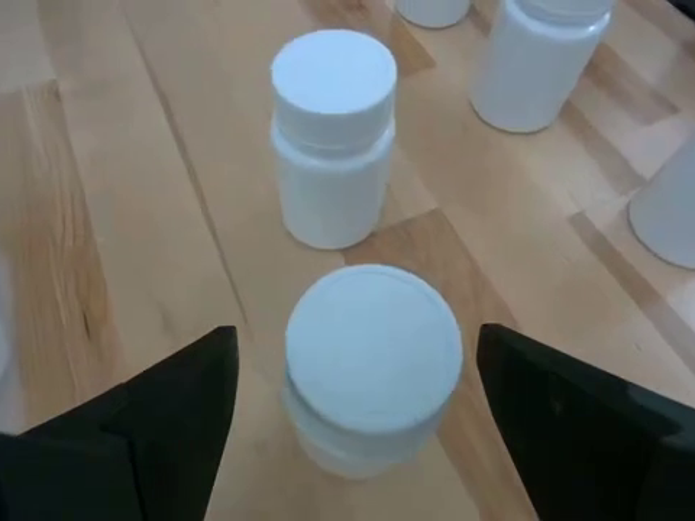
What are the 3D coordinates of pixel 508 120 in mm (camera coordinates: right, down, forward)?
(70, -61, 210)

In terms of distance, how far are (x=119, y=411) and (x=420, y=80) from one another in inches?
8.32

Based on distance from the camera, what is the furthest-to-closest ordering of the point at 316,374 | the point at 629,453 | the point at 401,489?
the point at 401,489 → the point at 316,374 → the point at 629,453

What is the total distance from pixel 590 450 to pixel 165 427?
62 mm

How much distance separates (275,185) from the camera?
197mm

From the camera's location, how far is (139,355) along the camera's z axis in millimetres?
160

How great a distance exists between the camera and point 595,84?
0.766 ft

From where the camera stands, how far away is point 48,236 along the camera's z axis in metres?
0.18

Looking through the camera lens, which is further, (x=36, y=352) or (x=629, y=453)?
(x=36, y=352)

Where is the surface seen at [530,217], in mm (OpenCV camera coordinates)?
(74, -17, 194)

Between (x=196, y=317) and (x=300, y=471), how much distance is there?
0.212ft

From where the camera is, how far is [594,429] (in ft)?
0.23

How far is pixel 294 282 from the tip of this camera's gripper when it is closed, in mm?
71

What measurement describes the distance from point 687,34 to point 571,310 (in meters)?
0.18

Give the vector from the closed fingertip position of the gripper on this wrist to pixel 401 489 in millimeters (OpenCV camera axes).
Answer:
(13, 50, 33)

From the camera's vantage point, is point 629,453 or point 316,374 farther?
point 316,374

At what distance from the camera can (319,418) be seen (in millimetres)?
88

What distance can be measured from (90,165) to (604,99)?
23.9 centimetres

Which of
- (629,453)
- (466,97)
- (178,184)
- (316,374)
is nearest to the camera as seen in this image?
(629,453)

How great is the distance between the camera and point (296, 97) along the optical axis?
125 mm

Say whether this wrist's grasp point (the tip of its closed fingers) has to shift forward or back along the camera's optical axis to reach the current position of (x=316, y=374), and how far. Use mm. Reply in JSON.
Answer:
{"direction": "back", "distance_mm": 21}

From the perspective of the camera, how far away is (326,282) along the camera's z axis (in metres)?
0.10

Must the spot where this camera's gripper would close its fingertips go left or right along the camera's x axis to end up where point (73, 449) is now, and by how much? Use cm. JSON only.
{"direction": "left", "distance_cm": 3.3}

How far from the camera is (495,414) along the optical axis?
98mm

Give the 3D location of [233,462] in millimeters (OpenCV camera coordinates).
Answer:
(-36, 64, 145)

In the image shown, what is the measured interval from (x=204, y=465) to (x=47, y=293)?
0.13 meters

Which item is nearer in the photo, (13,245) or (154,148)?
(13,245)
